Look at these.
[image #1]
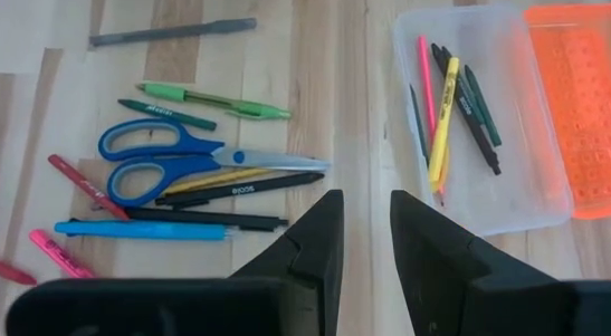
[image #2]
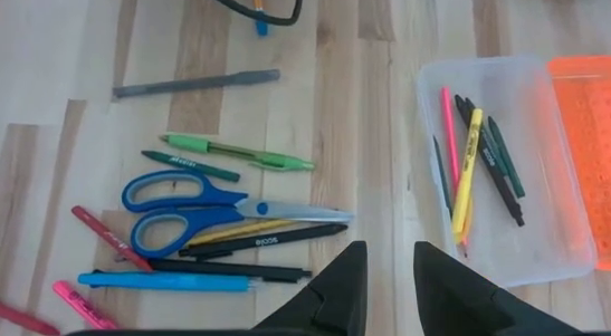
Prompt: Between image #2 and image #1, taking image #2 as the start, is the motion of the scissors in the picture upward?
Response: yes

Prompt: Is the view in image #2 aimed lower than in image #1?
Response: no

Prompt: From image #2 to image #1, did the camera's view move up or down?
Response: down

